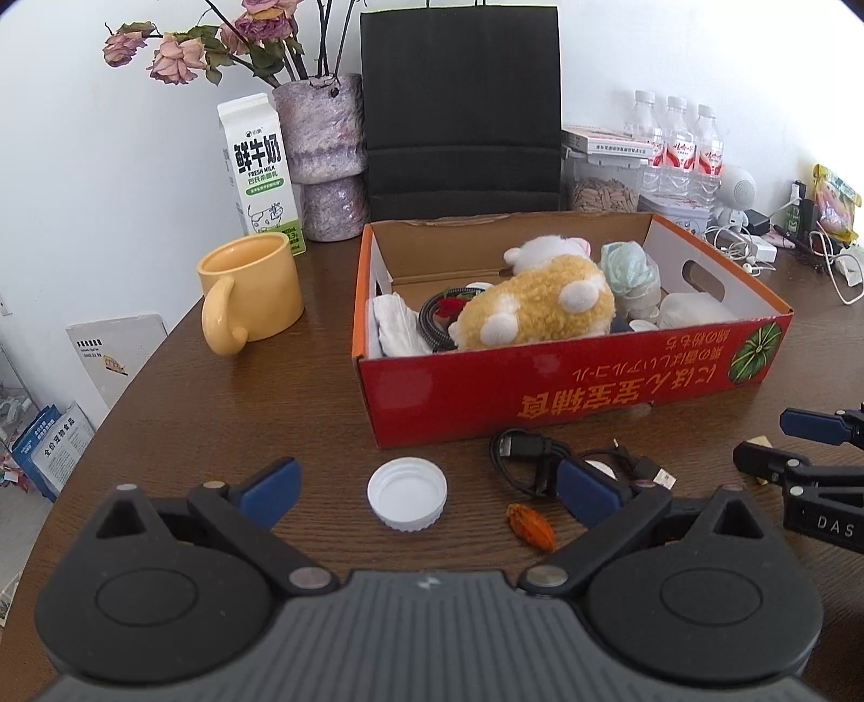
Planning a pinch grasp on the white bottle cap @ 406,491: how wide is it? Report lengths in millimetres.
Approx. 42 millimetres
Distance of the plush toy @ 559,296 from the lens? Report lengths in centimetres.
Approx. 22.0 centimetres
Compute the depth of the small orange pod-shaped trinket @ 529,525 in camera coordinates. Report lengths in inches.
Approx. 7.4 inches
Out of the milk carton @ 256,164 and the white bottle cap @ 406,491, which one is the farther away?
The milk carton
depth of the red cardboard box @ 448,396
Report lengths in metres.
Approx. 0.222 metres
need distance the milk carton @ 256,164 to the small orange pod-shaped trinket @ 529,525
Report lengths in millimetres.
Approx. 495 millimetres
